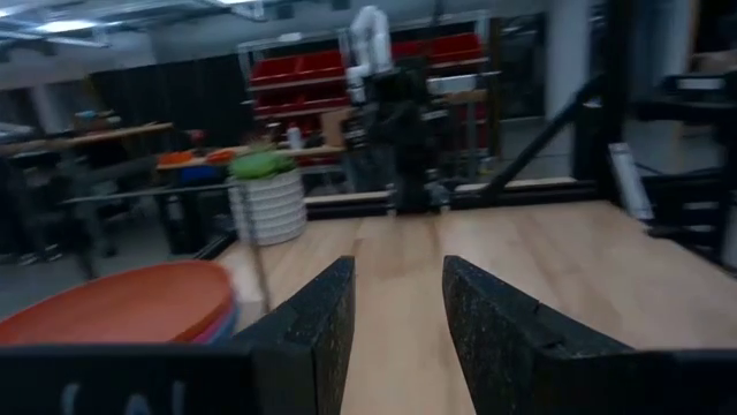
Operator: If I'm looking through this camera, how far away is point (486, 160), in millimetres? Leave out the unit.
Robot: 3591
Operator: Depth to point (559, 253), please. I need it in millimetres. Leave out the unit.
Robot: 532
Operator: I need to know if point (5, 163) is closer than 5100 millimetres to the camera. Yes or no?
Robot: Yes
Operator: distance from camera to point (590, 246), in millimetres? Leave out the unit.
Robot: 541
